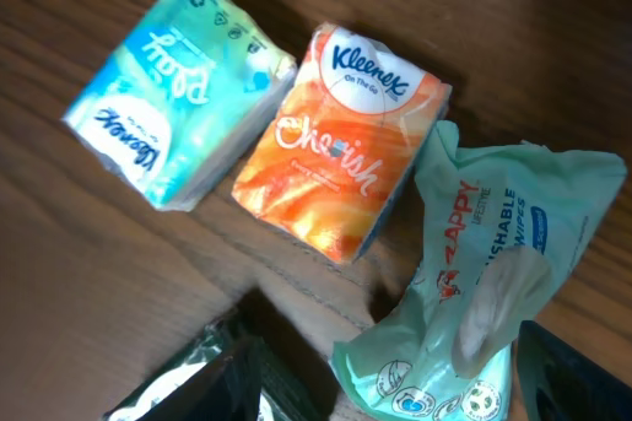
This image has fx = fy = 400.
Along the approach direction, how far must the gripper still advance to reach the packet seen at (x=172, y=111)?
=> 2.8 in.
Please report the left/right offset of the packet seen at (x=172, y=111) from the gripper.
=> That's 2.9 in to the left.
